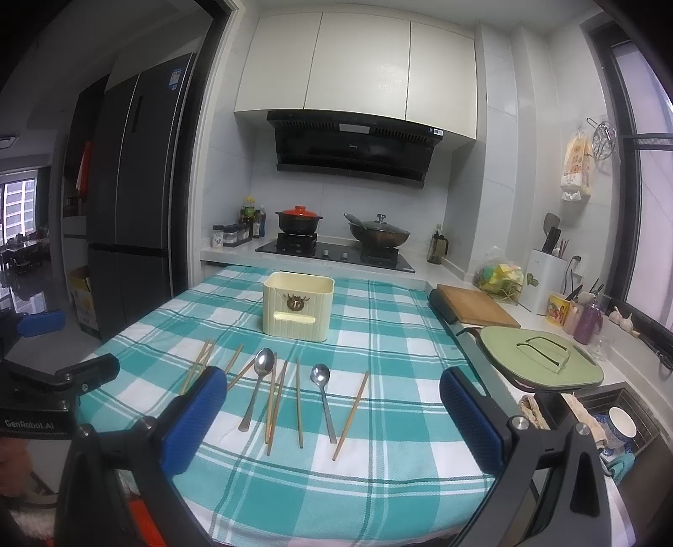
Q: From where this photo was taken, how far away is the surface at 158,423? Measure in meters.
A: 0.064 m
Q: What's the distance to the surface at 408,306 from the camera position? Measure in meters.
A: 0.883 m
Q: How far does the camera sit from the surface at 395,274? Measure in meters.
A: 1.065 m
Q: Next, the distance between the surface at 200,240 and the surface at 380,242. Measure in meters.
A: 0.845 m
